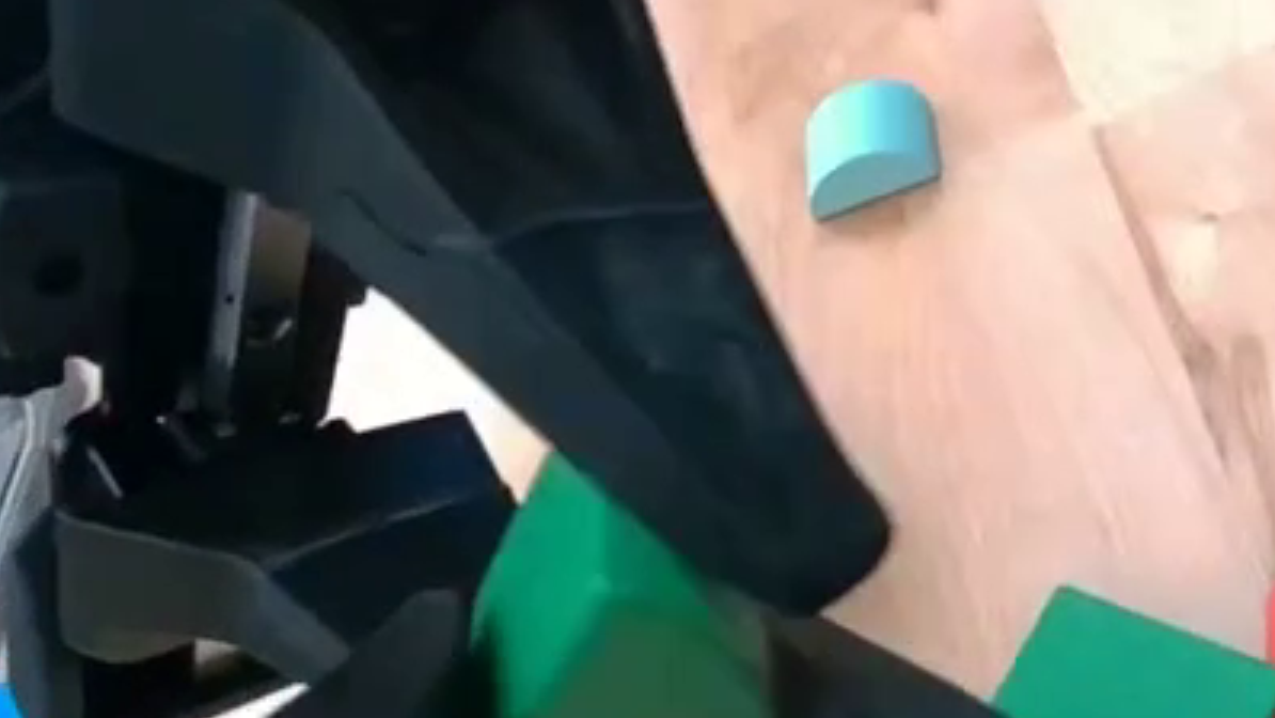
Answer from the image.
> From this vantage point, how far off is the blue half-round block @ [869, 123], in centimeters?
The depth is 28.2 centimeters.
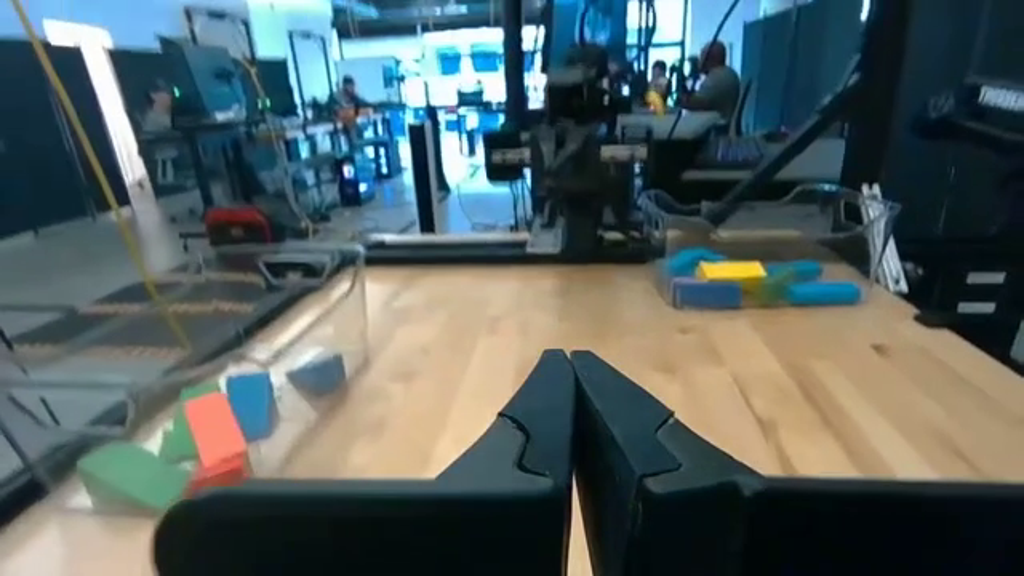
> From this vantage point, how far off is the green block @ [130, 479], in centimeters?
The depth is 33.9 centimeters.
